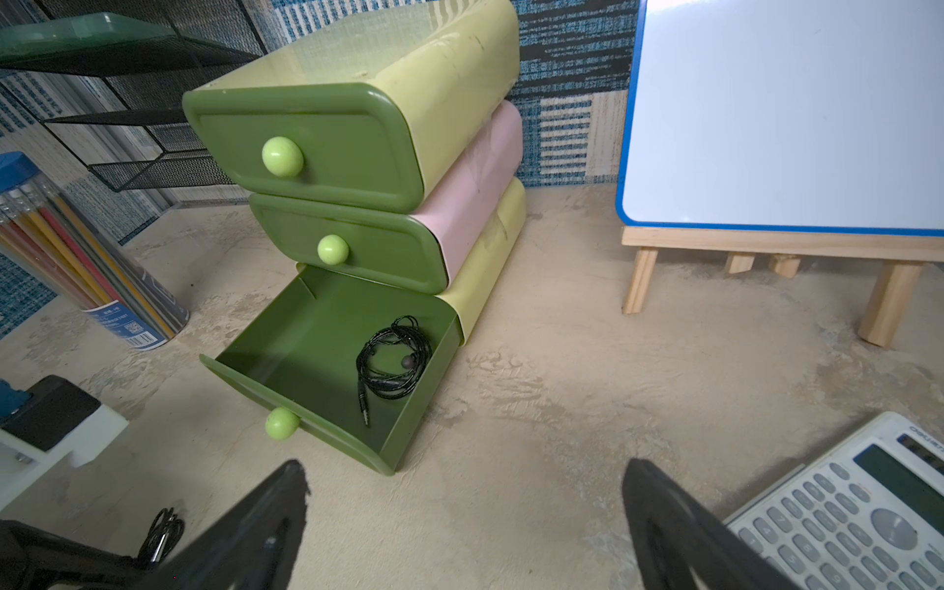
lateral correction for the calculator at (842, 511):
Right.
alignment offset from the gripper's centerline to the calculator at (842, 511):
Right 0.224m, down 0.110m.
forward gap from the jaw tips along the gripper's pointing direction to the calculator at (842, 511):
0.061m.
